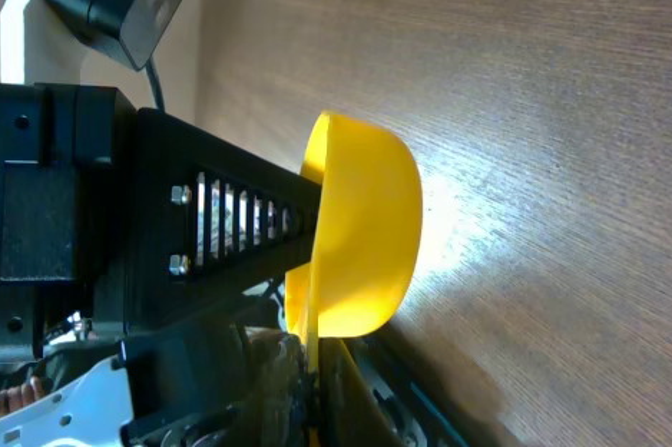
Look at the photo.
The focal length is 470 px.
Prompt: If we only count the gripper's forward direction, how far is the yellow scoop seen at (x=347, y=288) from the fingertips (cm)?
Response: 3

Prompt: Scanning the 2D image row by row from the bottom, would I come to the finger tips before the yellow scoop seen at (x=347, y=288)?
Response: yes

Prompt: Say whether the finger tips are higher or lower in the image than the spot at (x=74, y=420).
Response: higher

